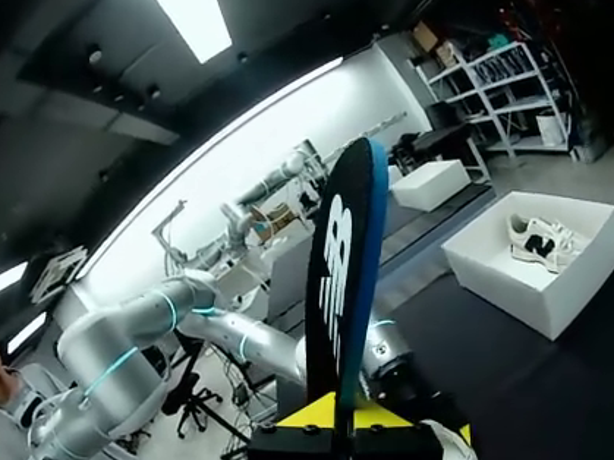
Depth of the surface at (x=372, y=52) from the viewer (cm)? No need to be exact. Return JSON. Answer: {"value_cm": 440}
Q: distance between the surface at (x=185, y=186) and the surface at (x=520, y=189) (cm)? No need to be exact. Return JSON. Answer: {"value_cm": 448}
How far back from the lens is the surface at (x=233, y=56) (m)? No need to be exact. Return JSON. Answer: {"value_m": 3.95}
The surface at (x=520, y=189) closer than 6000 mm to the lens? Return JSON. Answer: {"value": true}
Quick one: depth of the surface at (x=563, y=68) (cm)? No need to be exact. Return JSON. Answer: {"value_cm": 202}
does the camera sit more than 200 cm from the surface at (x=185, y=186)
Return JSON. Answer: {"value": true}
